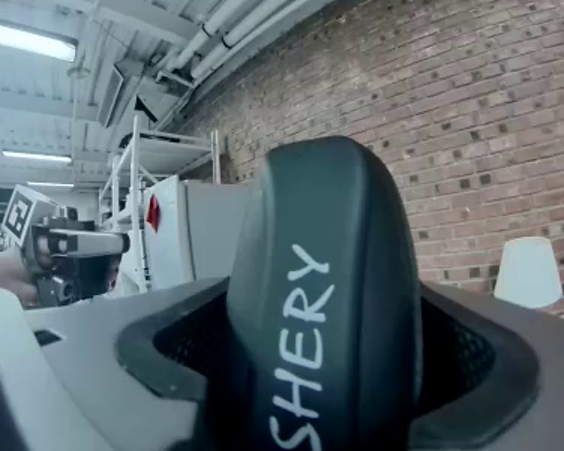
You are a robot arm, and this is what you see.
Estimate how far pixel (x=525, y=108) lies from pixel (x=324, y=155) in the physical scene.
roughly 101.2 cm
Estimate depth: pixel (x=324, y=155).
roughly 9.0 cm
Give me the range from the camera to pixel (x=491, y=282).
roughly 66.8 cm
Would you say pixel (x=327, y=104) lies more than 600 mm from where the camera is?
yes
